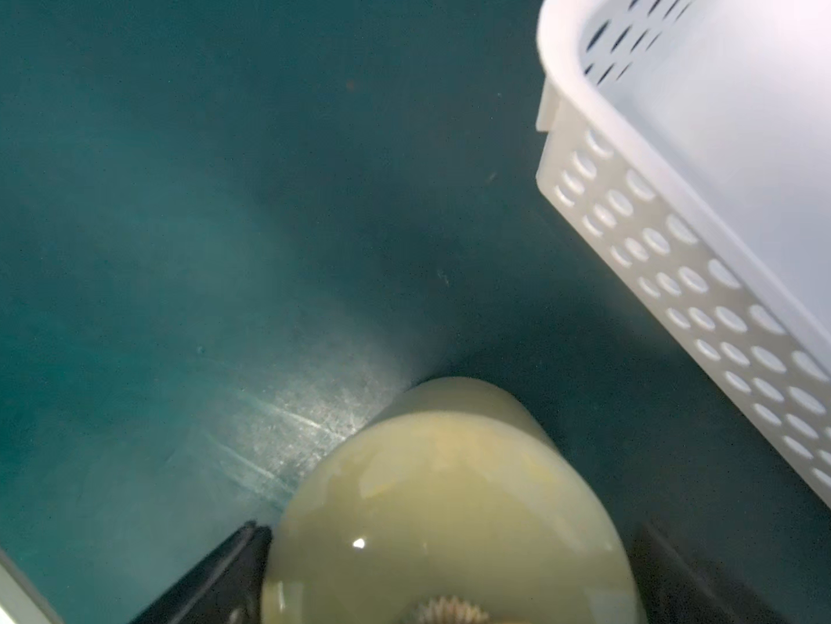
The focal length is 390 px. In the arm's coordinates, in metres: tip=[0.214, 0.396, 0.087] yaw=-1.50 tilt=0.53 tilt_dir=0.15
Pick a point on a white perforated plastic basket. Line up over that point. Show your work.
White perforated plastic basket: pixel (773, 163)
Spot straight below the gripper: (448, 556)
Offset right in the image ≈ 0.131 m
Offset up in the image ≈ 0.121 m
Image right, in the arm's axes = (cos(yaw), sin(yaw)) = (cos(-1.50), sin(-1.50)) = (0.071, -0.997)
Image up, in the arm's axes = (-sin(yaw), cos(yaw)) = (0.997, 0.071)
Move = offset right · image right + offset up · image up = 0.131 · (0.071, -0.997) + 0.121 · (0.997, 0.071) = (0.130, -0.122) m
Goal = tip + move = (0.214, 0.396) + (0.130, -0.122) = (0.344, 0.274) m
Length of the move = √(0.130² + (-0.122)²) = 0.178 m
Lined up already (within 0.02 m)? 0.178 ≥ 0.02, so no
